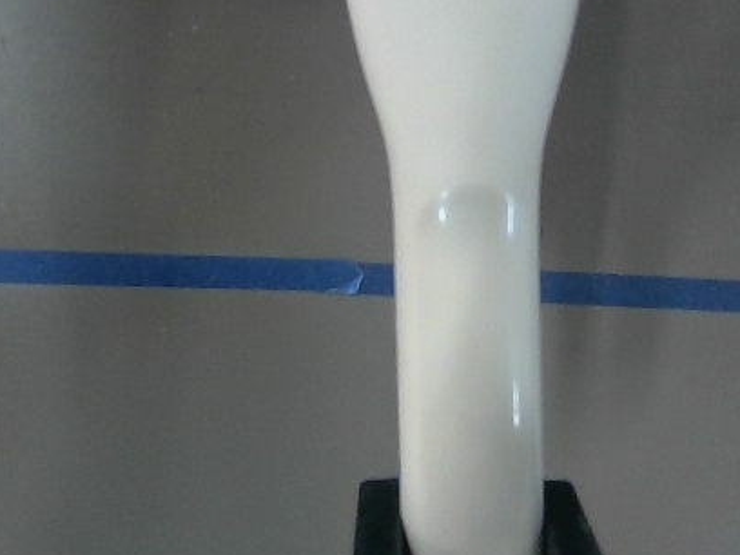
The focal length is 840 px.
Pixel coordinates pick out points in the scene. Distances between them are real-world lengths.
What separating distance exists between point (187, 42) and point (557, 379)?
13.6 cm

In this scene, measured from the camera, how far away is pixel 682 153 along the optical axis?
20.8 cm

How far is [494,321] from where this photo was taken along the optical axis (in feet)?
0.429

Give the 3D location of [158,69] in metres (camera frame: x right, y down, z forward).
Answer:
(-0.050, -0.050, 0.201)

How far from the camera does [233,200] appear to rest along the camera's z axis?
0.217 meters

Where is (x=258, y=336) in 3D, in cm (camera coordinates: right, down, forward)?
(-3.1, 1.6, 23.6)

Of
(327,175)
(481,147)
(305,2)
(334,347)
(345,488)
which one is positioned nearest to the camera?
(481,147)

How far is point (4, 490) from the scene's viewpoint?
0.263 metres

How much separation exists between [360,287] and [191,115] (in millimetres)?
63

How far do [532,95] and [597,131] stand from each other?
85 millimetres

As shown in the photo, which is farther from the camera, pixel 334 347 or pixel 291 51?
pixel 334 347

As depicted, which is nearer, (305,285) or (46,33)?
(46,33)

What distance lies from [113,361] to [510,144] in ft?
0.501

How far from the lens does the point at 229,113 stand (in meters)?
0.206

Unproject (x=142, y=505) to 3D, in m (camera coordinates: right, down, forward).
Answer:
(-0.070, 0.070, 0.264)

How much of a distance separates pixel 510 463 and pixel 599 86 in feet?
0.349

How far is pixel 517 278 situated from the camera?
5.19 inches

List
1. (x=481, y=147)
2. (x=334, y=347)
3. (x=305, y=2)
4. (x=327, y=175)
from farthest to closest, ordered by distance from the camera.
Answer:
(x=334, y=347) > (x=327, y=175) > (x=305, y=2) > (x=481, y=147)

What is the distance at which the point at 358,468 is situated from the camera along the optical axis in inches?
10.11

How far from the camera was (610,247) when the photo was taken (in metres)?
0.221

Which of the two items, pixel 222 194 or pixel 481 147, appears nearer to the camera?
pixel 481 147

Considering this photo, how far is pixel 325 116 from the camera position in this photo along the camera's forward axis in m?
0.206
